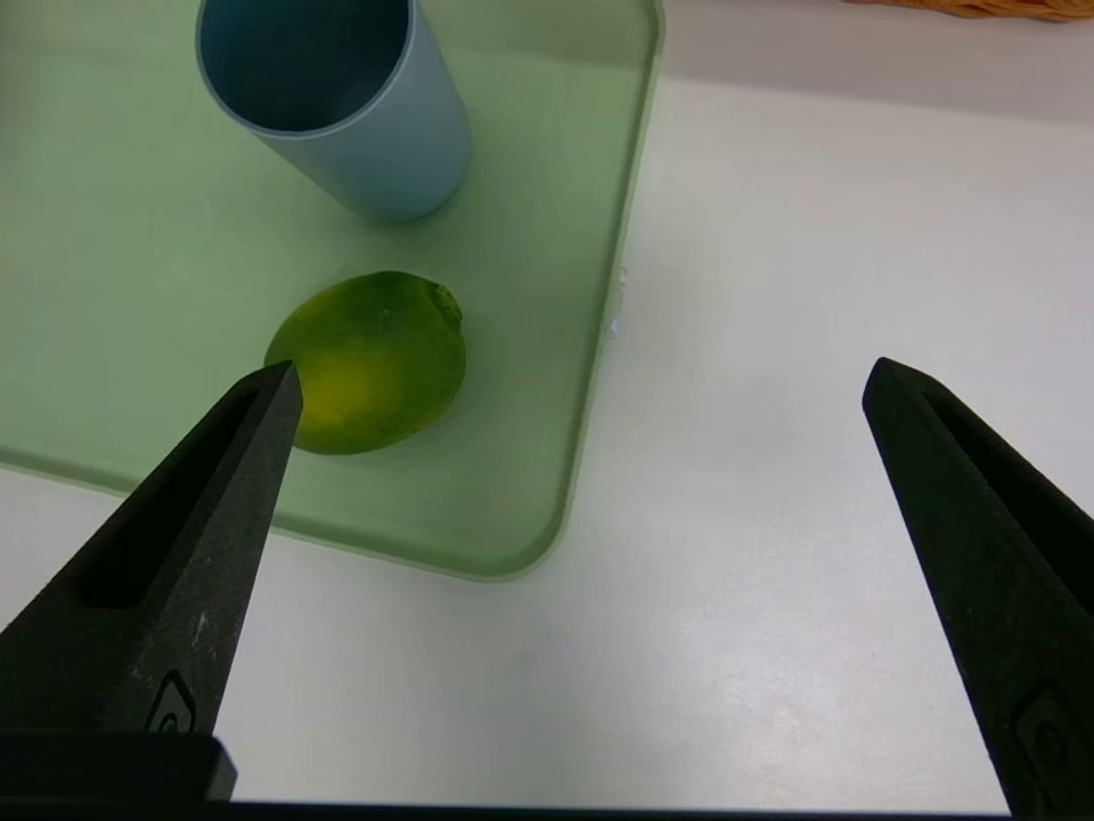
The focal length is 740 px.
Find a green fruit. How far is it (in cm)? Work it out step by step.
Pixel: (370, 340)
Opposite edges: (343, 281), (400, 440)
Apparent size = √((400 - 343)² + (440 - 281)²) = 169 px
Real size ≈ 6.4 cm
Depth = focal length × real size / apparent size = 740 × 6.4 / 169 = 28.0 cm
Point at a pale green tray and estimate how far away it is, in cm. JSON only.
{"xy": [82, 241], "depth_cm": 35.2}
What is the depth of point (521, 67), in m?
0.328
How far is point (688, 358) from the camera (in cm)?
31.2
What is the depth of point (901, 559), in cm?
29.5
